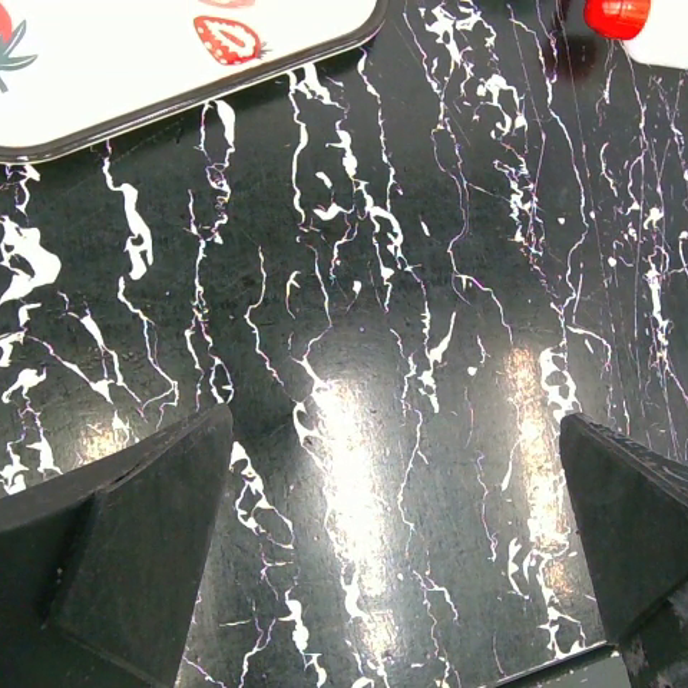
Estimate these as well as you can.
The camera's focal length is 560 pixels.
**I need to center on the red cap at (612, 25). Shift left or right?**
Right.

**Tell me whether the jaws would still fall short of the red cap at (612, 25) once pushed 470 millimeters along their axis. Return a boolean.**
False

